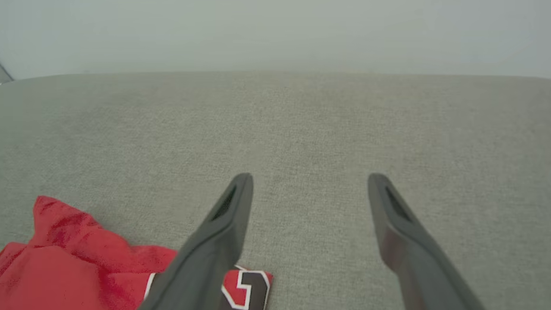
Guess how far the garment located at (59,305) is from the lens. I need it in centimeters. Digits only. 20.4
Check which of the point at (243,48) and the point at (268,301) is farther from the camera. point at (243,48)
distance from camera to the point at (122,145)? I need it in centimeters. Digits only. 35.7
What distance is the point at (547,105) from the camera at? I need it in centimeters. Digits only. 31.4
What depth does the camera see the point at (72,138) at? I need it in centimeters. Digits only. 38.6
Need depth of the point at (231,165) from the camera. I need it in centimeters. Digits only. 30.5
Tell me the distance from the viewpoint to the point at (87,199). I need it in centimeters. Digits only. 30.2
